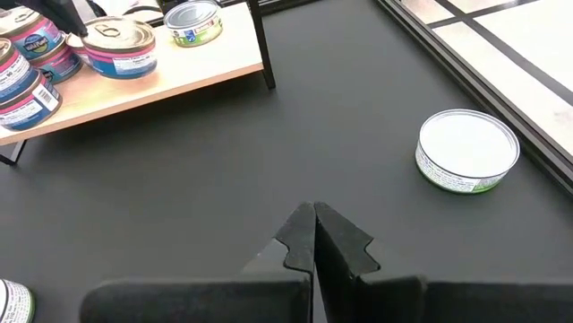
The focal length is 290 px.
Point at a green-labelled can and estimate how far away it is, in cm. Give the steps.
Position in the image: (192, 21)
Edge pixels: (170, 31), (219, 15)
Span in pixels = sqrt((219 - 170)^2 + (31 - 15)^2) = 52 px
Physical span ≈ 7.6 cm
Depth = focal length * physical span / span in pixels = 290 * 7.6 / 52 = 42.4 cm
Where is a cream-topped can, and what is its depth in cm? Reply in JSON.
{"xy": [468, 144], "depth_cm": 27.6}
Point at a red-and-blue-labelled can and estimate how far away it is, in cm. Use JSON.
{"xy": [32, 107], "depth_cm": 36.5}
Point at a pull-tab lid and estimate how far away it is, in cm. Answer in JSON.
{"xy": [116, 32], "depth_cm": 36.0}
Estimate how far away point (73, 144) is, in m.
0.424
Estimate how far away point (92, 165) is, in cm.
39.1
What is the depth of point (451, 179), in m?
0.270
